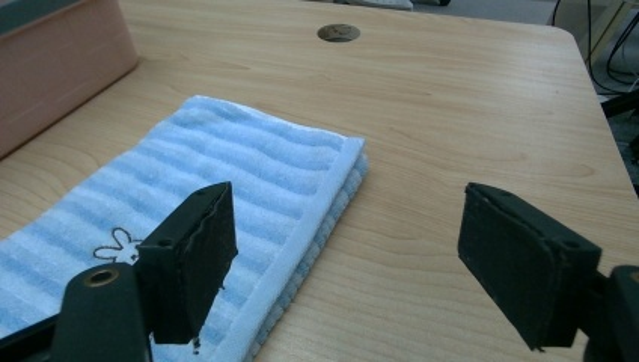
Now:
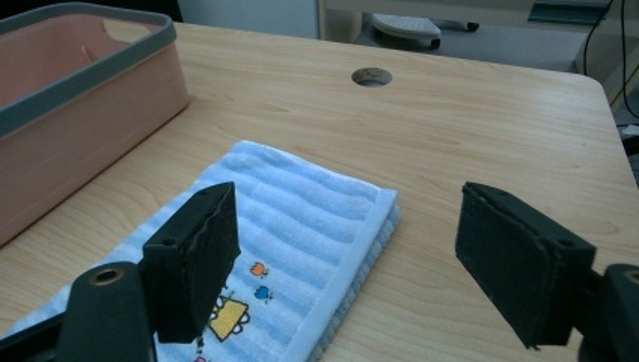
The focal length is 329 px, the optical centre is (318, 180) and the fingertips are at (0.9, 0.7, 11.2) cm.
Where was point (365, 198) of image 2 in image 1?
[329, 147]
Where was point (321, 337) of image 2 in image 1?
[281, 295]
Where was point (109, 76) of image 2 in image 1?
[28, 20]
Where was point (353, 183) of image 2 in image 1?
[316, 133]
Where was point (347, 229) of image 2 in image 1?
[310, 181]
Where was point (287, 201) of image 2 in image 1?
[243, 155]
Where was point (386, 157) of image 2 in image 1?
[354, 110]
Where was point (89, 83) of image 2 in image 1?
[1, 26]
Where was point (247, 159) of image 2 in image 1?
[200, 113]
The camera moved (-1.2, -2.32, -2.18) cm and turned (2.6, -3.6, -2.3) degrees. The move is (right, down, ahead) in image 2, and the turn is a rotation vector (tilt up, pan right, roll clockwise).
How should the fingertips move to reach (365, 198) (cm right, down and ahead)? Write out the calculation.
Same point in image 1: (329, 147)
Lens distortion: small
With the camera's turn undone = (329, 147) rotated by (-2.6, 3.6, 2.3) degrees = (351, 163)
Shift in y = 163 − 198 = -35 px
Pixels from centre = 163 − 180 = -17 px
Depth = (focal length × move down − pixels from centre × move ahead) / shift = (329 × (-2.32) − (-17) × (-2.18)) / (-35) = (-763.28 − 37.06) / (-35) = -800.34 / (-35) = 22.9 cm
Right of the camera = (x − centre x) × depth / focal length = (365 − 318) × 22.9 / 329 = 3.3 cm
Down from the camera = (y − centre y) × depth / focal length = (198 − 180) × 22.9 / 329 = 1.3 cm
Offset = (right, down, depth) − fingertips = (3.3, 1.3, 22.9) − (0.9, 0.7, 11.2) = (2.4, 0.6, 11.7) cm
Between the fingers? no
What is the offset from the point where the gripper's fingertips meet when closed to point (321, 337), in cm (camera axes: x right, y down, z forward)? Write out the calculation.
Same point in image 1: (281, 295)
Lens distortion: small
With the camera's turn undone = (281, 295) rotated by (-2.6, 3.6, 2.3) degrees = (296, 310)
Shift in y = 310 − 337 = -27 px
Pixels from centre = 310 − 180 = 130 px
Depth = (focal length × move down − pixels from centre × move ahead) / shift = (329 × (-2.32) − 130 × (-2.18)) / (-27) = (-763.28 − (-283.4)) / (-27) = -479.88 / (-27) = 17.8 cm
Right of the camera = (x − centre x) × depth / focal length = (321 − 318) × 17.8 / 329 = 0.2 cm
Down from the camera = (y − centre y) × depth / focal length = (337 − 180) × 17.8 / 329 = 8.5 cm
Offset = (right, down, depth) − fingertips = (0.2, 8.5, 17.8) − (0.9, 0.7, 11.2) = (-0.7, 7.8, 6.6) cm
Between the fingers? no
